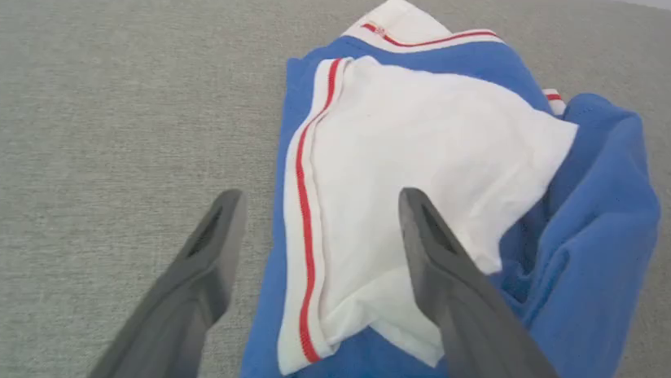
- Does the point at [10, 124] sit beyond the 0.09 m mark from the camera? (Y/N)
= Y
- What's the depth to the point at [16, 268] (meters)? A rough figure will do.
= 0.17
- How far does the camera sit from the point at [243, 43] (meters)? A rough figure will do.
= 0.27
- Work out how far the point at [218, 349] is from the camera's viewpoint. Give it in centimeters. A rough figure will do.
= 17
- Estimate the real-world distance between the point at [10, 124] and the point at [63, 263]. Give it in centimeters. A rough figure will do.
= 9
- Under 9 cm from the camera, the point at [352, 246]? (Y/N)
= N
